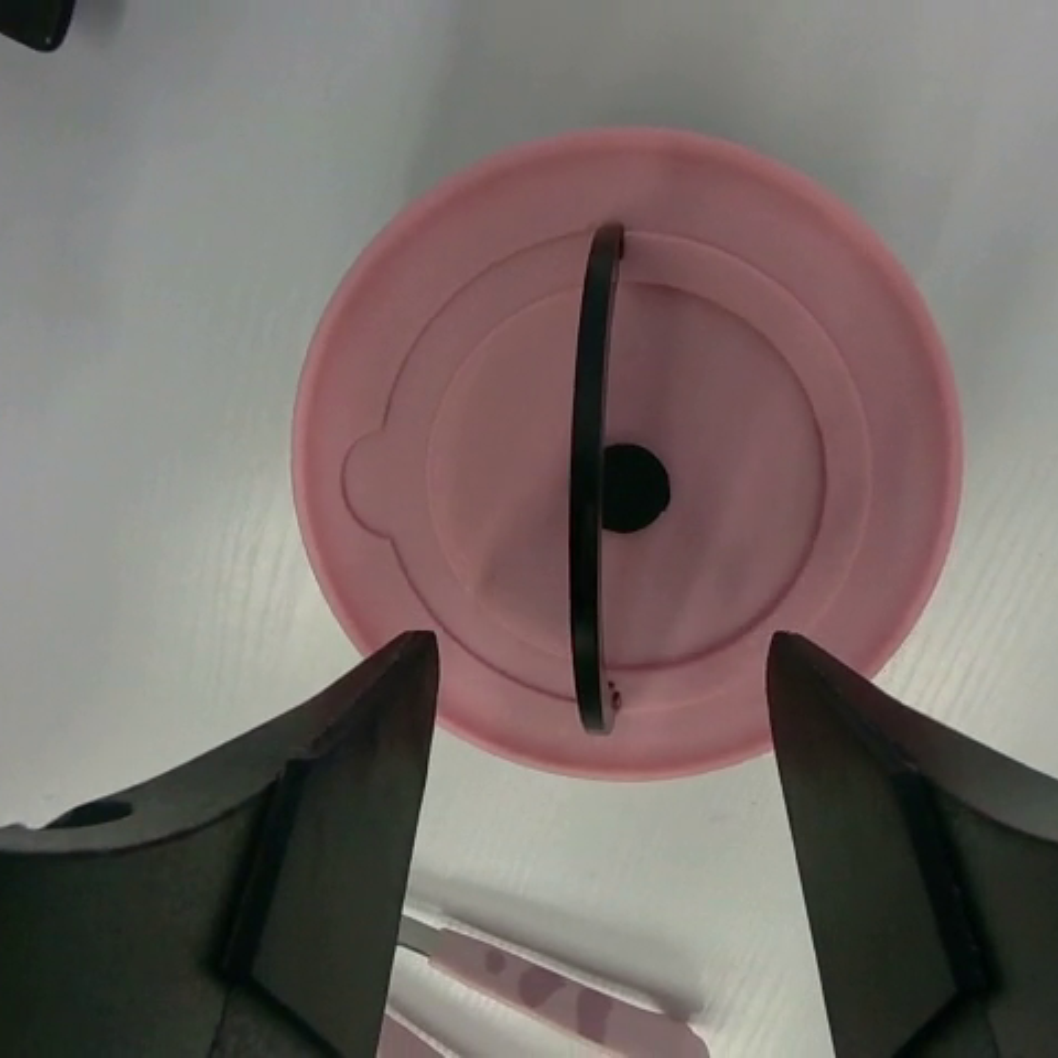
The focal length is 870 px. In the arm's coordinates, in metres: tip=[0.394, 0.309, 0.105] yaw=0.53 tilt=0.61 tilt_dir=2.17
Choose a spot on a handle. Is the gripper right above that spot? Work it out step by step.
Handle: pixel (609, 241)
Where the gripper would land: (600, 650)
Error right in the picture ≈ 0.001 m
Error up in the picture ≈ 0.068 m
Picture right, in the arm's axes = (cos(yaw), sin(yaw)) = (cos(0.53), sin(0.53)) = (0.863, 0.506)
Picture up, in the arm's axes = (-sin(yaw), cos(yaw)) = (-0.506, 0.863)
Move = error right × picture right + error up × picture up = 0.001 × (0.863, 0.506) + 0.068 × (-0.506, 0.863) = (-0.034, 0.059) m
New position = tip + move = (0.394, 0.309) + (-0.034, 0.059) = (0.360, 0.368) m
Length of the move = √((-0.034)² + 0.059²) = 0.068 m
Lined up (within 0.02 m)? 0.068 ≥ 0.02, so no
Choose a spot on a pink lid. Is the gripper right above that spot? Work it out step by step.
Pink lid: pixel (781, 373)
Where the gripper would land: (600, 650)
Error right in the picture ≈ 0.031 m
Error up in the picture ≈ 0.045 m
Picture right, in the arm's axes = (cos(yaw), sin(yaw)) = (cos(0.53), sin(0.53)) = (0.863, 0.506)
Picture up, in the arm's axes = (-sin(yaw), cos(yaw)) = (-0.506, 0.863)
Move = error right × picture right + error up × picture up = 0.031 × (0.863, 0.506) + 0.045 × (-0.506, 0.863) = (0.004, 0.055) m
New position = tip + move = (0.394, 0.309) + (0.004, 0.055) = (0.398, 0.364) m
Length of the move = √(0.004² + 0.055²) = 0.055 m
Lined up (within 0.02 m)? 0.055 ≥ 0.02, so no
